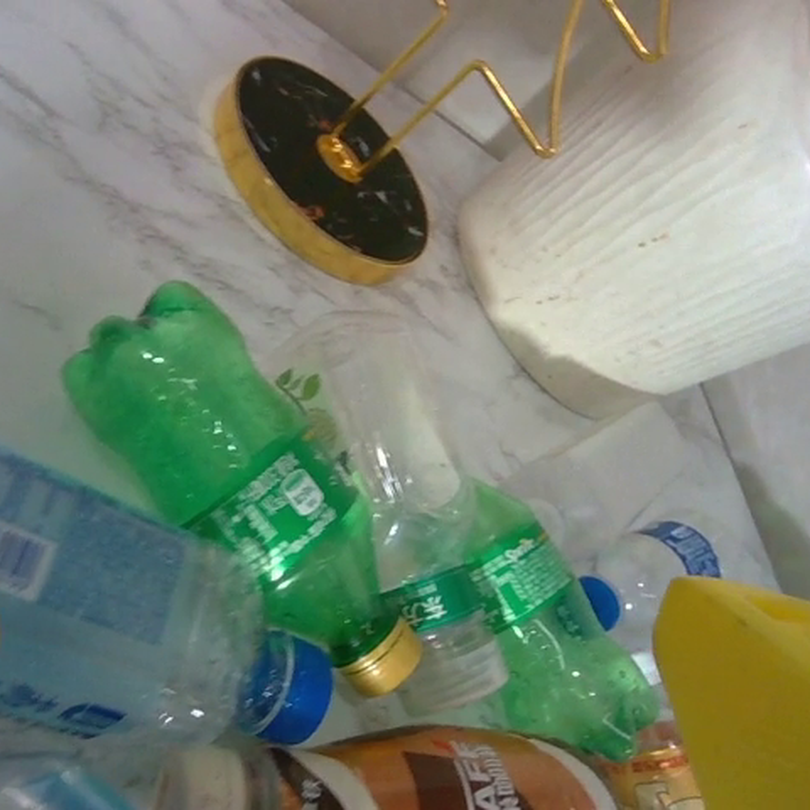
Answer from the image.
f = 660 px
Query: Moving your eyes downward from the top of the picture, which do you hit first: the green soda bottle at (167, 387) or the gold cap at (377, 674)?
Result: the green soda bottle
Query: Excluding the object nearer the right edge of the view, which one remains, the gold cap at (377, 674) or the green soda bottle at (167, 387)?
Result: the green soda bottle
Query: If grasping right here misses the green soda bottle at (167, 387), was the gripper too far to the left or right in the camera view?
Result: right
